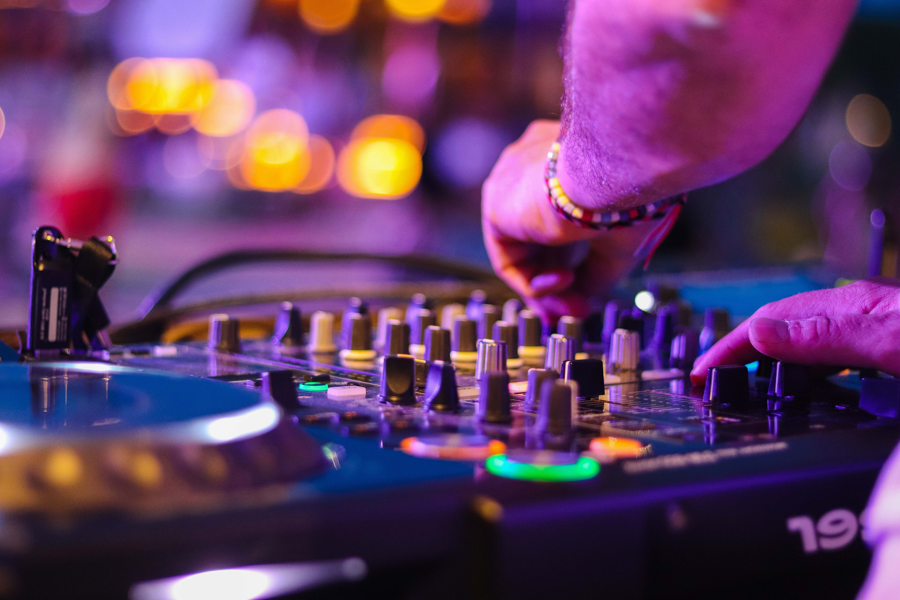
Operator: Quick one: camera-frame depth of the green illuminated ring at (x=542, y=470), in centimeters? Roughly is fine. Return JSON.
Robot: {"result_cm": 42}
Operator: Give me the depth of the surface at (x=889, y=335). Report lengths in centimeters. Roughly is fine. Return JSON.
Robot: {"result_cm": 52}
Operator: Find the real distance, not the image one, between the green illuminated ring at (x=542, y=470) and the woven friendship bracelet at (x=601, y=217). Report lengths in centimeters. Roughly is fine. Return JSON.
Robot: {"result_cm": 20}
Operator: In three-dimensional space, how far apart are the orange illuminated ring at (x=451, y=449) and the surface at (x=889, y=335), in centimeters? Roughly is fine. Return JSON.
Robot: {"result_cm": 20}
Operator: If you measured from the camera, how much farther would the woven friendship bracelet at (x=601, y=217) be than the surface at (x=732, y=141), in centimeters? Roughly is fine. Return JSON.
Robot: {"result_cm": 13}
